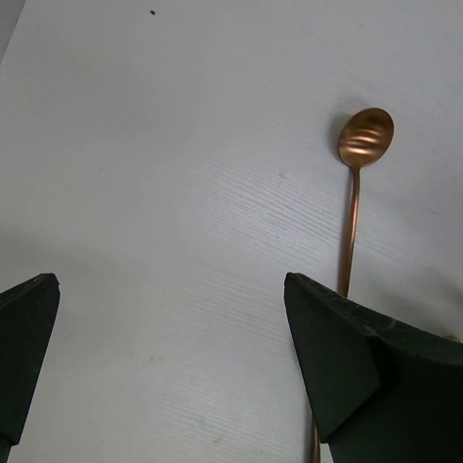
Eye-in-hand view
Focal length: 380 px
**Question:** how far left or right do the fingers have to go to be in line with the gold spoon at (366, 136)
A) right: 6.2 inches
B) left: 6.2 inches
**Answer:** A

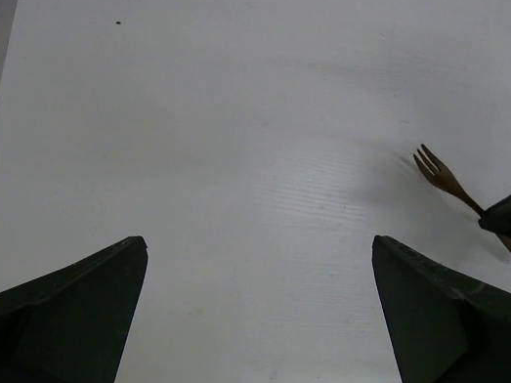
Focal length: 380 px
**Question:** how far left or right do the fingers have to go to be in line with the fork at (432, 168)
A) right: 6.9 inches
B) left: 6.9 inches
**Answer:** A

